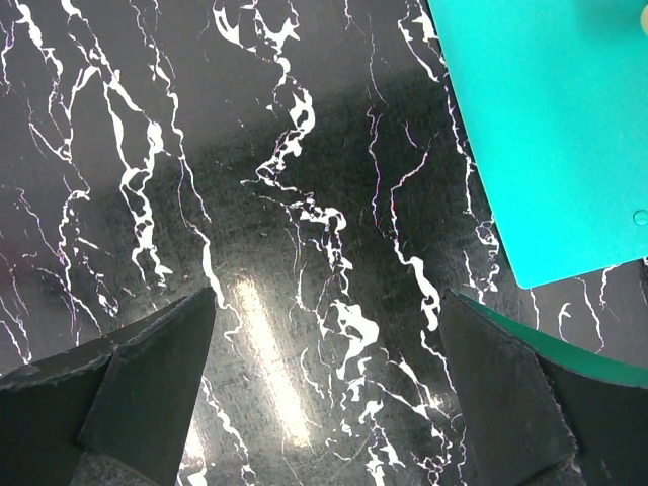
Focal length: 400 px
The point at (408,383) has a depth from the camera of 0.28 metres.
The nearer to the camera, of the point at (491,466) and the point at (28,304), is the point at (491,466).
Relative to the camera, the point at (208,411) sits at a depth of 0.31 metres.
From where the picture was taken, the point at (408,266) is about 0.27 metres away.
